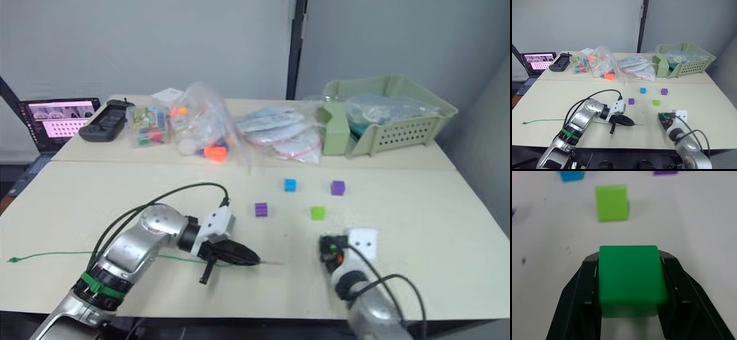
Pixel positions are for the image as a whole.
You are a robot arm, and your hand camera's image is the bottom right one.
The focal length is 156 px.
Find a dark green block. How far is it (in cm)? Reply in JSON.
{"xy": [630, 275], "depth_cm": 6.8}
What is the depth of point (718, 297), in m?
0.092
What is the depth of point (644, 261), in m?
0.072
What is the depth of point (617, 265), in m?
0.071
